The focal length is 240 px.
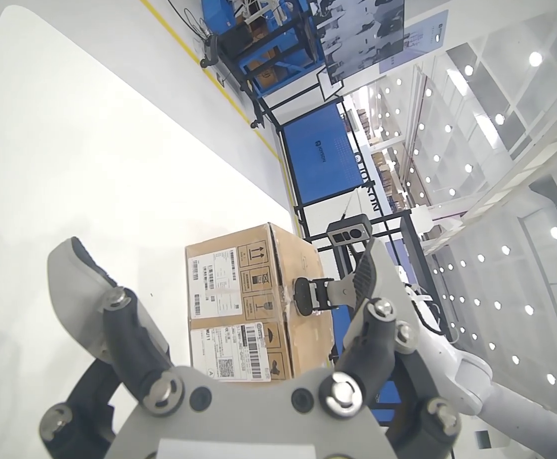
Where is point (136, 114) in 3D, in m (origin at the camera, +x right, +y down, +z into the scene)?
(-0.238, -0.194, 0.373)

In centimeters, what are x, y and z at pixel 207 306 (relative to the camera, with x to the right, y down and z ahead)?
(-11.0, 12.0, 36.2)

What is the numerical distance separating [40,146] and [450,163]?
20.502ft

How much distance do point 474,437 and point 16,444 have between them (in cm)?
593.2

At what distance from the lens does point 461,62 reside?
3.842 m

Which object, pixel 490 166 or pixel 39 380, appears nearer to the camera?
pixel 39 380

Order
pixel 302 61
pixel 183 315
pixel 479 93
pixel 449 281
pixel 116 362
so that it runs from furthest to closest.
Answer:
1. pixel 449 281
2. pixel 479 93
3. pixel 302 61
4. pixel 183 315
5. pixel 116 362

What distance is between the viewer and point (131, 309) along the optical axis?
68 millimetres

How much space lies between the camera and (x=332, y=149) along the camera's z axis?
3676 mm

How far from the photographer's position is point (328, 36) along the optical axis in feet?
7.601

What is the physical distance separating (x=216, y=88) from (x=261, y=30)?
93.2cm

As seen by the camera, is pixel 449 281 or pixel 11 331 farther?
pixel 449 281

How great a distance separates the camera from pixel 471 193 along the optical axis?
484.5cm

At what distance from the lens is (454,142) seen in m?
4.816

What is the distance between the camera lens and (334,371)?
0.218ft

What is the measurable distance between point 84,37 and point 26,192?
56.54 inches

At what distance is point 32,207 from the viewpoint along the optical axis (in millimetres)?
207

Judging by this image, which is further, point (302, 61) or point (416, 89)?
point (416, 89)

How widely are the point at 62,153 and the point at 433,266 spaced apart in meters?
7.046

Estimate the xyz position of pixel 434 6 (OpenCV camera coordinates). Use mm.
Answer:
(1879, -2653, 2789)

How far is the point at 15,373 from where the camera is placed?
0.529ft

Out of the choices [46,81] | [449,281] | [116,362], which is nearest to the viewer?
[116,362]

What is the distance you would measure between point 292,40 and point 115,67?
2.073 m
